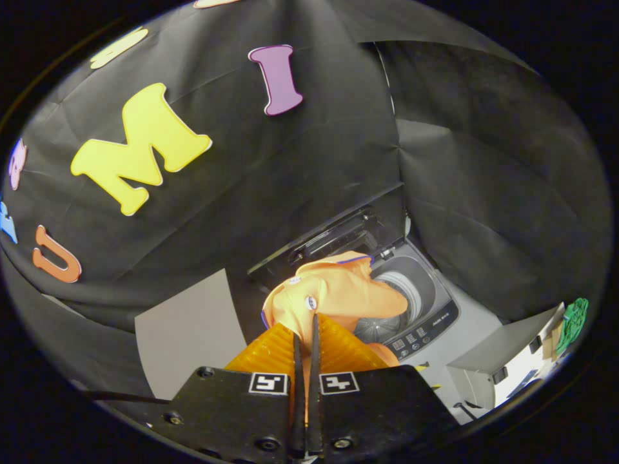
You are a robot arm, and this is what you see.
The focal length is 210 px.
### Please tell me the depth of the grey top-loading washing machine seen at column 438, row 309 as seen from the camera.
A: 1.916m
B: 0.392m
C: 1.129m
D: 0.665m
B

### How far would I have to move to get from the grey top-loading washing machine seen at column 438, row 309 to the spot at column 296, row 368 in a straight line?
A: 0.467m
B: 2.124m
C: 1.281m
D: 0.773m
A

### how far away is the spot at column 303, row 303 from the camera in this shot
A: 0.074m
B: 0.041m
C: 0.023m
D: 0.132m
D

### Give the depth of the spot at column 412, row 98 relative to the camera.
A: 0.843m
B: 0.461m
B

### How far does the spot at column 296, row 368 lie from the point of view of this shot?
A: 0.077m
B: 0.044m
A

